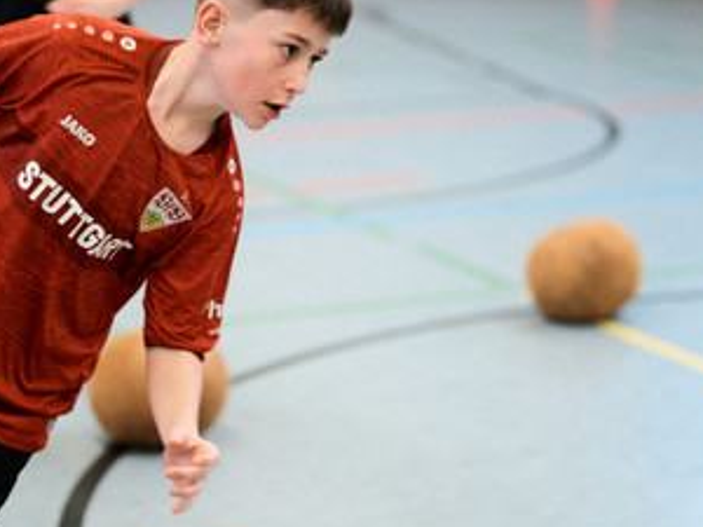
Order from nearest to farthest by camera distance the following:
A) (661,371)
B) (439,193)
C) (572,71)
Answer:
(661,371) → (439,193) → (572,71)

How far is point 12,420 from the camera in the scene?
3026mm

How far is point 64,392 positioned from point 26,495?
4.91ft

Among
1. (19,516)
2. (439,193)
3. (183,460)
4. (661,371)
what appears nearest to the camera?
(183,460)

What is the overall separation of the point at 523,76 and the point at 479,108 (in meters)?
1.13

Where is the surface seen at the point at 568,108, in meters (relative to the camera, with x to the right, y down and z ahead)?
(1.29, -0.92, 10.35)

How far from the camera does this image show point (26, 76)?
300 centimetres

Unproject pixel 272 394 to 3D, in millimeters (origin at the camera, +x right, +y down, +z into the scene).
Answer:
(-247, 412, 5370)

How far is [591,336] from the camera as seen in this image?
5979mm

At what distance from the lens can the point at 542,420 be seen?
5.15 meters

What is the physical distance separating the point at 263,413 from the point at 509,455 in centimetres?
79

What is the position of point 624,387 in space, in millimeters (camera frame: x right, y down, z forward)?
(859, 392, 5447)

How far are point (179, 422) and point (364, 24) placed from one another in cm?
1109

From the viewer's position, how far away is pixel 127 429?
484cm

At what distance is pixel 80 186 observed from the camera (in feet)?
9.66

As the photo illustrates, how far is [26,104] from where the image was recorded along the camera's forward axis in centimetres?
300

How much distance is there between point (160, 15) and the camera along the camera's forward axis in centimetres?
1359

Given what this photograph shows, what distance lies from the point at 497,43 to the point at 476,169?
14.0ft

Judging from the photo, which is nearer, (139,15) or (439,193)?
(439,193)

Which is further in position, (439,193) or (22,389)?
(439,193)

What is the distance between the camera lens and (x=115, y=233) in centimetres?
298

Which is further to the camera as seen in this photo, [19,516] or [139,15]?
[139,15]

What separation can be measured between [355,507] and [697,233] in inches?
134
